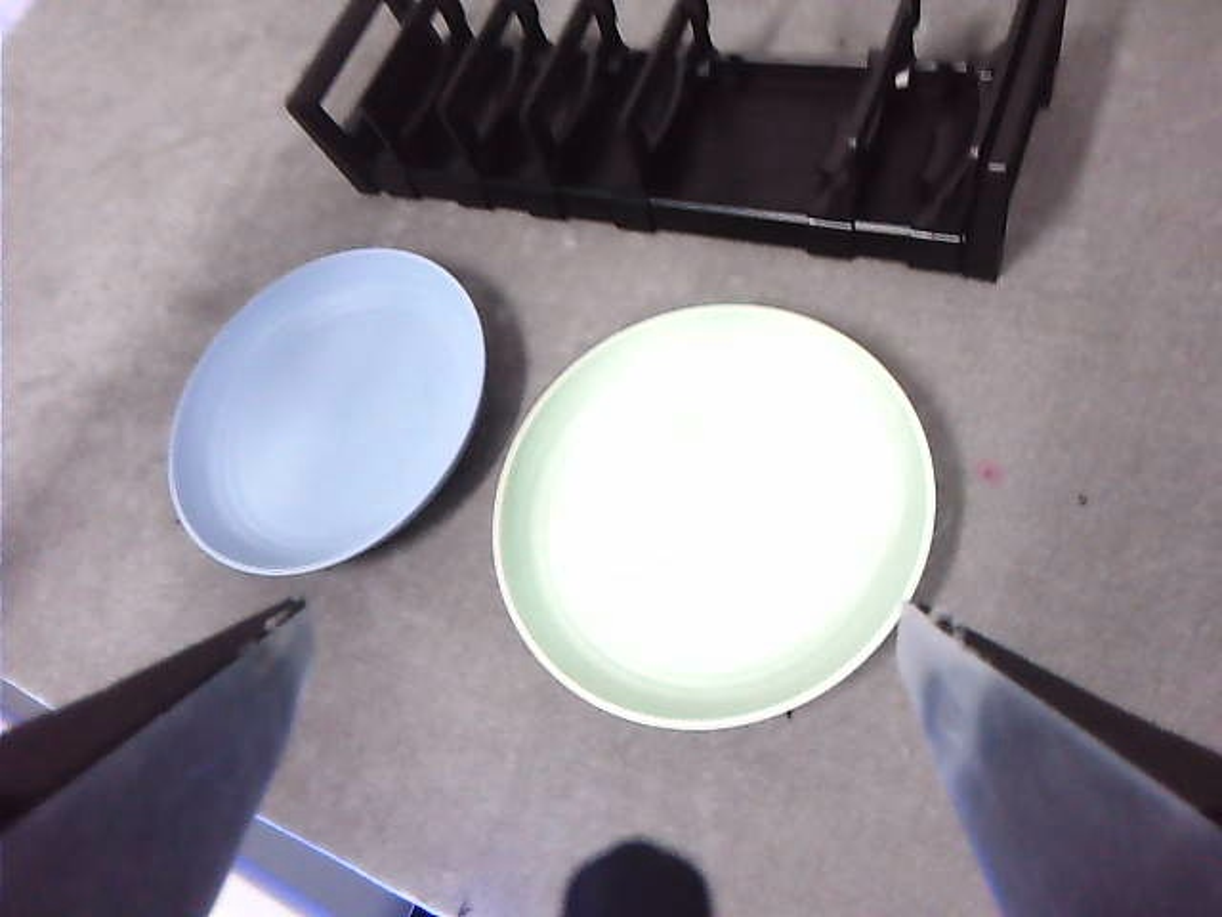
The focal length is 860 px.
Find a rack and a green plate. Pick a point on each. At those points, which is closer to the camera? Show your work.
Rack: pixel (678, 119), depth ≈ 49.3 cm
Green plate: pixel (716, 512), depth ≈ 40.5 cm
Depths: 40.5 < 49.3
Closer: green plate
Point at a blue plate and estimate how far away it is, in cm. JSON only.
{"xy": [327, 409], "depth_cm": 49.8}
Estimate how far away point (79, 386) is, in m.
0.579
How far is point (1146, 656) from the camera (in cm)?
32.8
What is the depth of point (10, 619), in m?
0.517
